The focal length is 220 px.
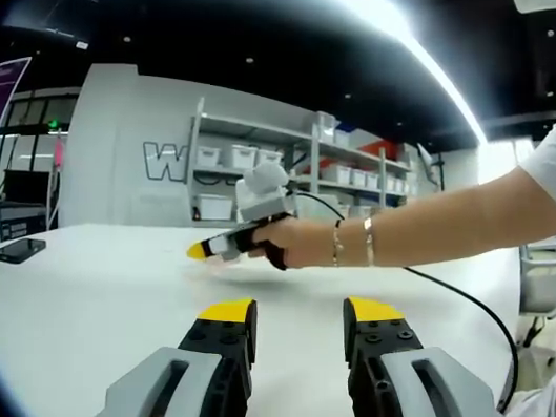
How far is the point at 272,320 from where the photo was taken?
19.6cm

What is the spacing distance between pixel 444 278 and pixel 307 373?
0.296m

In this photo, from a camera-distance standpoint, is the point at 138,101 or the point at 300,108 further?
the point at 300,108

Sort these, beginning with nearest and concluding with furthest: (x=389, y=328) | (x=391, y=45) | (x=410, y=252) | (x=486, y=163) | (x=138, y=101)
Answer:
(x=389, y=328) → (x=410, y=252) → (x=391, y=45) → (x=138, y=101) → (x=486, y=163)

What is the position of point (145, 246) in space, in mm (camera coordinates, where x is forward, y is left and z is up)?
(511, 353, -101)

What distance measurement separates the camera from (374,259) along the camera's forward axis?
0.238 metres

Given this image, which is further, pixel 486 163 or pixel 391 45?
pixel 486 163

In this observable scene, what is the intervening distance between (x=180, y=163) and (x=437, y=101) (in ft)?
12.887

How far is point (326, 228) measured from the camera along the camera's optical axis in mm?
266

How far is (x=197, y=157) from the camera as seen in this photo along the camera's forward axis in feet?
7.400

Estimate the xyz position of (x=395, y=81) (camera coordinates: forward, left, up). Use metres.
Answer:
(2.366, -1.575, 1.742)

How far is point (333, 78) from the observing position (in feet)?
8.364

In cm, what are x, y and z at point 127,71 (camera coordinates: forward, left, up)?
(202.2, 204.9, 176.0)

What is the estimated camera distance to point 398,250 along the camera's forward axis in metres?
0.220

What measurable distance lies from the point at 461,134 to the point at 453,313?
5.049m

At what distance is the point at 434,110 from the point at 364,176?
180.9cm

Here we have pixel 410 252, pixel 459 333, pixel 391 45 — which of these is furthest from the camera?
pixel 391 45

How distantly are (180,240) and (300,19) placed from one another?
218.0cm

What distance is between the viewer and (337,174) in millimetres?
3073

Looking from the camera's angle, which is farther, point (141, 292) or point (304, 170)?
point (304, 170)

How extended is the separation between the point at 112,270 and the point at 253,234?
244 millimetres

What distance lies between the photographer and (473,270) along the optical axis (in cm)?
28.5

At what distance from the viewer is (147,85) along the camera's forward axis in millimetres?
2256
